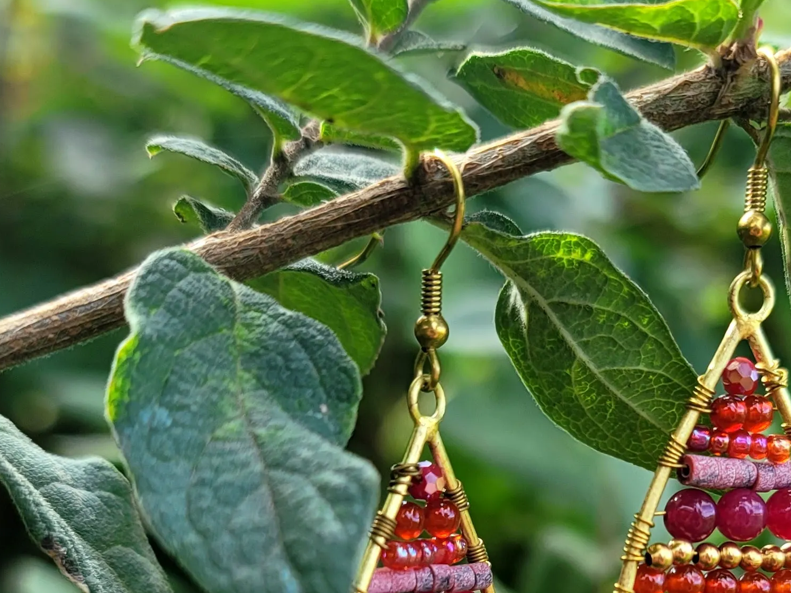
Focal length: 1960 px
Q: How far off is the tree branch near <537, 151> from whoever took this picture, in millimeters?
A: 148 mm
Q: The berry beaded teardrop earring near <740, 568> vs point <189, 302>: is the first one farther from the camera?
A: Yes
Q: what depth is the brass teardrop frame near <644, 529> at
(Unit: millimeters)
A: 166 mm
Q: Depth to the gold ear wire hook near <431, 281>, please. (Unit: millimeters)
A: 171 mm
Q: camera to point <145, 409> distance pls
(Unit: millimeters)
A: 130 mm
